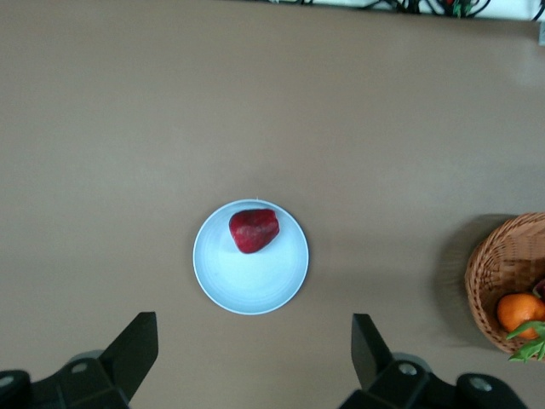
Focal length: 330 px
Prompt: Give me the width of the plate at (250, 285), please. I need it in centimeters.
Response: The real-world width of the plate at (250, 285) is close to 19.8 cm.

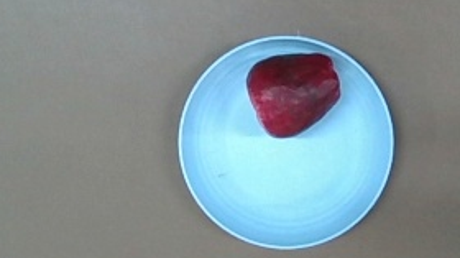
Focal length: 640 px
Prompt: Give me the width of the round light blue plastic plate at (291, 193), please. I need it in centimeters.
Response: The real-world width of the round light blue plastic plate at (291, 193) is close to 19.8 cm.

